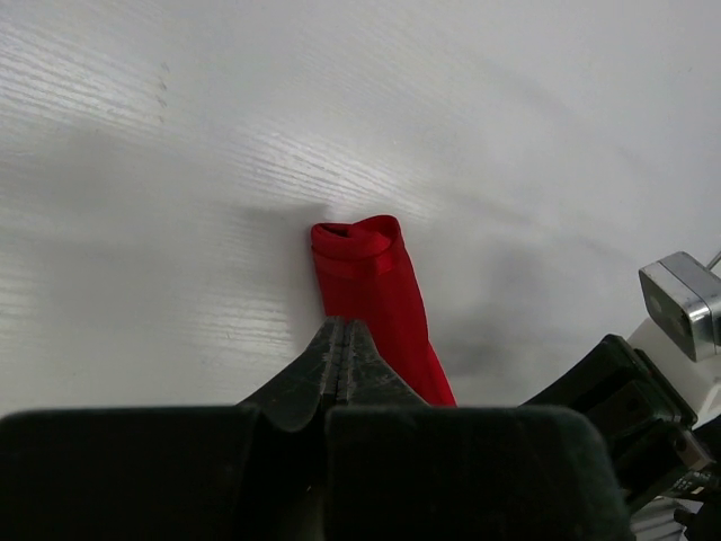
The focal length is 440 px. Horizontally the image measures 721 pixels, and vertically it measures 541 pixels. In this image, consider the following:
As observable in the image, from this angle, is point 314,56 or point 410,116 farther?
point 410,116

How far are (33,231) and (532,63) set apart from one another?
0.32m

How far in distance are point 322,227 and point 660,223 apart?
405 millimetres

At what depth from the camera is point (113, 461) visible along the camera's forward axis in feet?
0.10

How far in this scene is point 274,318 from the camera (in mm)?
261

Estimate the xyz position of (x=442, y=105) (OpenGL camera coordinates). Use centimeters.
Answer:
(5.1, 11.1, -28.4)

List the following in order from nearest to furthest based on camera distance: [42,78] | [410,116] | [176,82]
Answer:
[42,78], [176,82], [410,116]

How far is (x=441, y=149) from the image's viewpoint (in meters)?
0.29

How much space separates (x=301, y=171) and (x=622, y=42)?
30.6 centimetres

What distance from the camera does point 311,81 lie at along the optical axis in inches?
9.30

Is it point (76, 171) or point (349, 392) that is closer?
point (349, 392)

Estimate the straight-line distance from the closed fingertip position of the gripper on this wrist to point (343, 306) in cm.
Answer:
10.7

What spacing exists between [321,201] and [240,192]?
48 millimetres

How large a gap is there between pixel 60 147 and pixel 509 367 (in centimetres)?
36.1

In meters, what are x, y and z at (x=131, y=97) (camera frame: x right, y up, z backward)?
(-0.104, 0.080, -0.196)

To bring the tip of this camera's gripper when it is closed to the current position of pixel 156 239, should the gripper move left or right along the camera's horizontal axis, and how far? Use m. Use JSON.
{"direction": "left", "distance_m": 0.097}

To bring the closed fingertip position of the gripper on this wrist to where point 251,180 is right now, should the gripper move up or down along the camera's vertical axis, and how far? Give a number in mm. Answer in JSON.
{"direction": "up", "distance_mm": 67}

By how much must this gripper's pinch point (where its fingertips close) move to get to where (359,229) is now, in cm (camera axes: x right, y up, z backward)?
(0.4, 4.4, -11.2)

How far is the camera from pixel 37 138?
18.3cm

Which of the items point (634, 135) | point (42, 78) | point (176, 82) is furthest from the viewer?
point (634, 135)

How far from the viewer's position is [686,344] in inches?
8.88

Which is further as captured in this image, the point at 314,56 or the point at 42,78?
the point at 314,56

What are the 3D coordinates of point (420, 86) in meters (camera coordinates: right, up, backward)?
(0.035, 0.118, -0.272)

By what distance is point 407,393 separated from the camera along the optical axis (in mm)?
82

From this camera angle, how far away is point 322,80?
239 mm

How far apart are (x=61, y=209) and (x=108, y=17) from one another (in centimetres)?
8.4

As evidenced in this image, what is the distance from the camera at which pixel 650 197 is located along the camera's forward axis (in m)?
0.45
